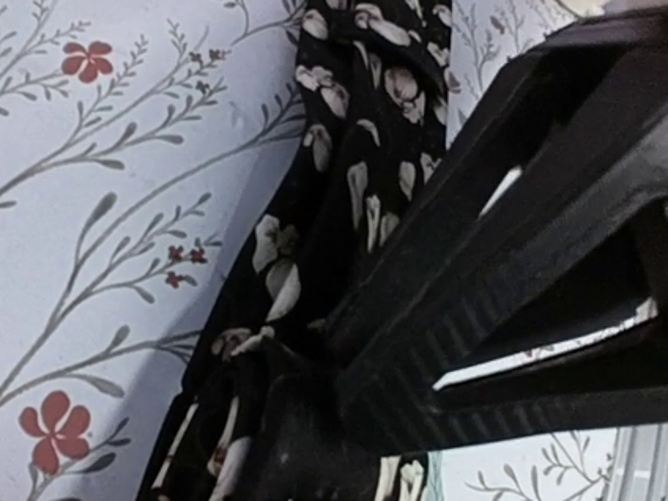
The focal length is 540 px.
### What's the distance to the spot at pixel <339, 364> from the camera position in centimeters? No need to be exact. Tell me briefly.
The depth of the spot at pixel <339, 364> is 10 cm.

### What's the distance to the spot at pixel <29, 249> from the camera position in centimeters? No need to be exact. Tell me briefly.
The depth of the spot at pixel <29, 249> is 10 cm.

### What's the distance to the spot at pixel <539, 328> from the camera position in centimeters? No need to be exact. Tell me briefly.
The depth of the spot at pixel <539, 328> is 11 cm.

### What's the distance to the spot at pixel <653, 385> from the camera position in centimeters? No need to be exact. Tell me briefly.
The depth of the spot at pixel <653, 385> is 8 cm.

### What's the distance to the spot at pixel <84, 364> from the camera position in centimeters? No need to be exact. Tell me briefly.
The depth of the spot at pixel <84, 364> is 10 cm.

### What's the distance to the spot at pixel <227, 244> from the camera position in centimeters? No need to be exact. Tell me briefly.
The depth of the spot at pixel <227, 244> is 13 cm.

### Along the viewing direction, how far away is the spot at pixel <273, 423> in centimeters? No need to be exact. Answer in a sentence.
The picture puts the spot at pixel <273, 423> at a depth of 9 cm.

